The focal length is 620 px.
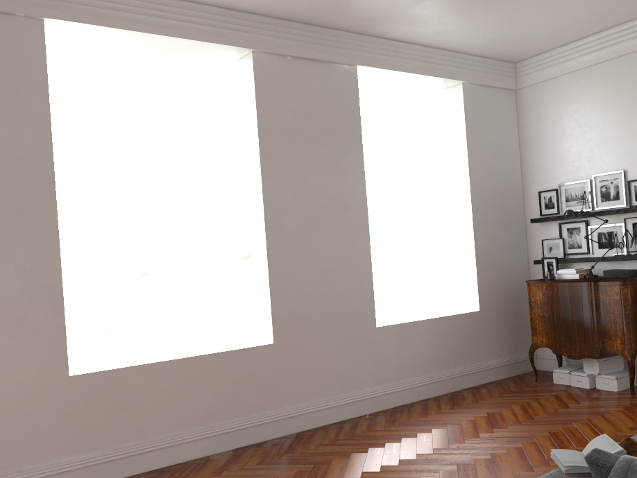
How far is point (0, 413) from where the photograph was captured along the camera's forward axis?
441cm

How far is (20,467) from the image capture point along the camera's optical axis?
4.45 metres

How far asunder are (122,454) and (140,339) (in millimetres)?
14578

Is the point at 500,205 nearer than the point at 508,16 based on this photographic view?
No

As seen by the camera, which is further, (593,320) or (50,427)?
(593,320)

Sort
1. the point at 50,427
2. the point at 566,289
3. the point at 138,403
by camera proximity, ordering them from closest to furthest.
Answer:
the point at 50,427, the point at 138,403, the point at 566,289

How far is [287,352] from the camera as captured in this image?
230 inches

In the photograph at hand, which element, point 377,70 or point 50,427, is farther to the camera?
point 377,70

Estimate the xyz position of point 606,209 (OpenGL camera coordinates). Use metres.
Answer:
(3.33, 0.33, -7.18)

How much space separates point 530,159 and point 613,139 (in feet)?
3.62

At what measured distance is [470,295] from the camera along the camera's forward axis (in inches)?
298

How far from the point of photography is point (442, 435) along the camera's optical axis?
17.8 ft

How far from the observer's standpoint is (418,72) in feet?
23.2

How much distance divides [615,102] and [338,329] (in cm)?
408

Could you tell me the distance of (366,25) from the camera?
6.38 metres

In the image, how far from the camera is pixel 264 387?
5.68 m

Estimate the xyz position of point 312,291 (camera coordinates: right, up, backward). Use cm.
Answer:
(-6, -52, -607)

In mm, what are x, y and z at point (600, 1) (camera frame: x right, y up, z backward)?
(2804, 2365, -6244)

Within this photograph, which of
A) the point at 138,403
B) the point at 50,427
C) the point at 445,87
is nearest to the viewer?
the point at 50,427

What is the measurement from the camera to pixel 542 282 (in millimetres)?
7149

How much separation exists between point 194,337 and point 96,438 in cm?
1378

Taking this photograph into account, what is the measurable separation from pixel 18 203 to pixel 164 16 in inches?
79.7

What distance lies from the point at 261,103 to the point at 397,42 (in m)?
1.96
